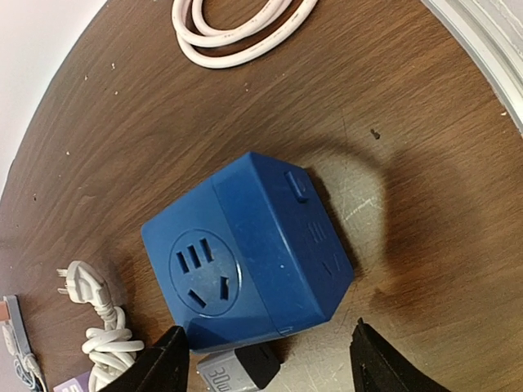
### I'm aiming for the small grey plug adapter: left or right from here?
Left

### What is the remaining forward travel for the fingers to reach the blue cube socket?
About 0.5 centimeters

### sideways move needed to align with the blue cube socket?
0.6 centimeters left

